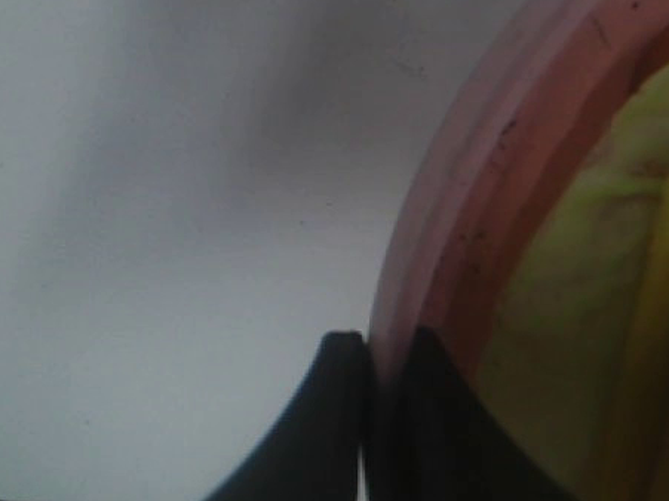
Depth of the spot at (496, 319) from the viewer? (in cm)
~12 cm
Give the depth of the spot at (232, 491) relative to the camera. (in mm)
~76 mm
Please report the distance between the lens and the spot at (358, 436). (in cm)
~9 cm
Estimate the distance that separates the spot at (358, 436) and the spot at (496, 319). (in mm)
~40 mm
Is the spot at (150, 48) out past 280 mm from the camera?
No
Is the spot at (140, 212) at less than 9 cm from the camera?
No
